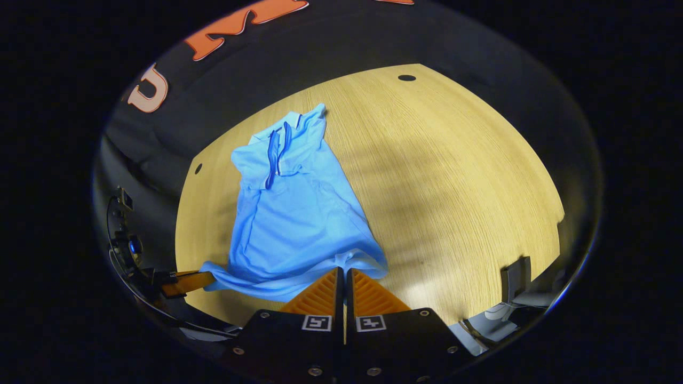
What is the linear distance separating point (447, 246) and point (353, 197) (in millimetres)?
155

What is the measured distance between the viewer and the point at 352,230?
0.22m

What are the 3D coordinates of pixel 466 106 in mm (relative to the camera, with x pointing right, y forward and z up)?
(287, 263, 236)

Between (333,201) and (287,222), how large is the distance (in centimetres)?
8.2

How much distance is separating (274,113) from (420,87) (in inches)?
17.54

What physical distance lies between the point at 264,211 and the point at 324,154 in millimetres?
155

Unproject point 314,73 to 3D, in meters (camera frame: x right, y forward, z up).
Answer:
(-0.095, 0.420, 0.461)

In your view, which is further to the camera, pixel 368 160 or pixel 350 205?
pixel 368 160

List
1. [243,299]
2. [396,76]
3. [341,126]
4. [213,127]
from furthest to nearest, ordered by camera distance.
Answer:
[213,127] → [396,76] → [341,126] → [243,299]

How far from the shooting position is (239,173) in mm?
367

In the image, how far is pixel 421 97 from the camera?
31.0cm

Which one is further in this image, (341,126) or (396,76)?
(396,76)

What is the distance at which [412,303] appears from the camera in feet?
0.54

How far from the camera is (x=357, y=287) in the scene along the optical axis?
10.9cm

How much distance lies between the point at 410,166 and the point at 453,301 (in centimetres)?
23.4

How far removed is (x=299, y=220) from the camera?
25.1 cm

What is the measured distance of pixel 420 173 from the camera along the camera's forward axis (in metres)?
0.24

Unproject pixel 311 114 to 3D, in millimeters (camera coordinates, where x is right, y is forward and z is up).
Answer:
(-70, 340, 209)

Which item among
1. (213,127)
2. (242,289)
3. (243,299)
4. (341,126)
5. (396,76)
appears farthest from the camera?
(213,127)

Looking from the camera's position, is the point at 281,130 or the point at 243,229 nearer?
the point at 243,229

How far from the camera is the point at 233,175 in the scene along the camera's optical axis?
0.37 metres

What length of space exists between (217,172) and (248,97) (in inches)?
12.26

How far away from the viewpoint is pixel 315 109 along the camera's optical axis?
0.34 metres
